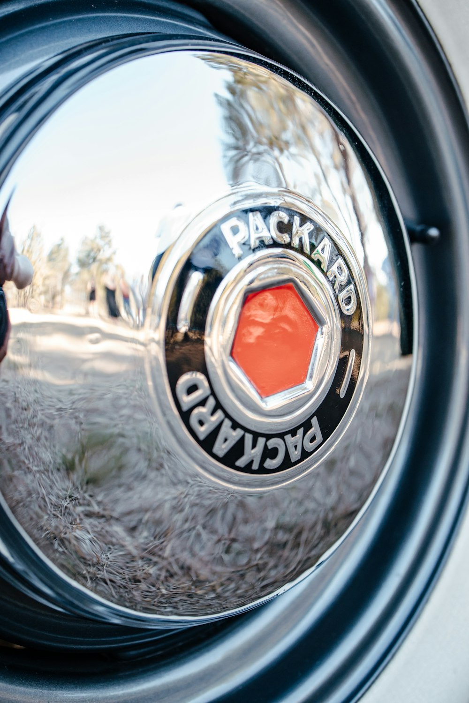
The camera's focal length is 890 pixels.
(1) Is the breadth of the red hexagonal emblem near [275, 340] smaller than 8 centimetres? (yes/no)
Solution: yes
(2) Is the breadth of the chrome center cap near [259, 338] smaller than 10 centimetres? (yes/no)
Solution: no
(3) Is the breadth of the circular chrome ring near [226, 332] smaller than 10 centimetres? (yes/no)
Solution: yes
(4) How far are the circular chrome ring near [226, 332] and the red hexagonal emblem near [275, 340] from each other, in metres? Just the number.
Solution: 0.026
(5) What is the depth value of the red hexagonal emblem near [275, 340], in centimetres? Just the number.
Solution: 38.6
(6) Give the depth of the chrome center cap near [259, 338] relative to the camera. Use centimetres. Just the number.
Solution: 38.1
